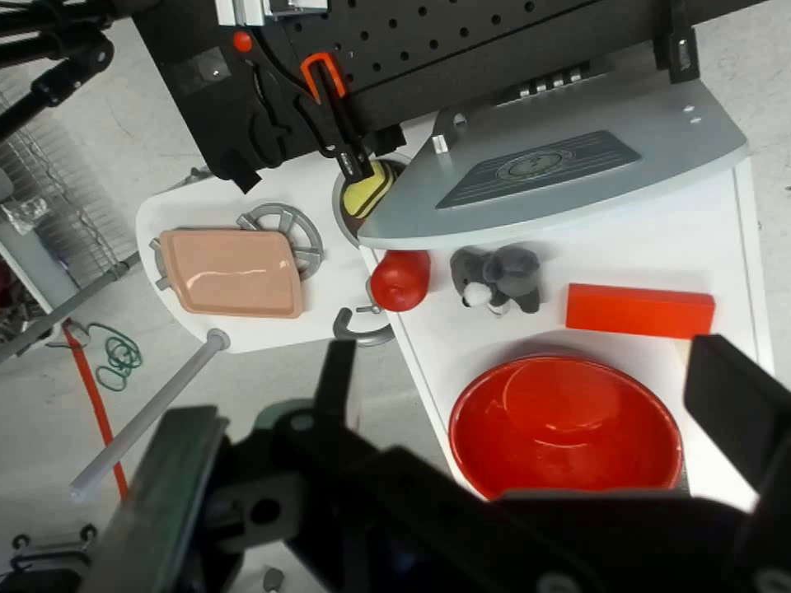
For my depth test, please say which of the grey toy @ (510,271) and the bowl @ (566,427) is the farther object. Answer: the bowl
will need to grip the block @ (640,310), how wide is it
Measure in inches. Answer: 1.2 in
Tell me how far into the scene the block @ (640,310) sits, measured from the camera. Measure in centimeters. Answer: 39.9 cm
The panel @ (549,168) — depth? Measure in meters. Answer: 0.408 m
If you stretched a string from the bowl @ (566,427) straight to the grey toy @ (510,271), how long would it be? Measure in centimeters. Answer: 16.4 cm
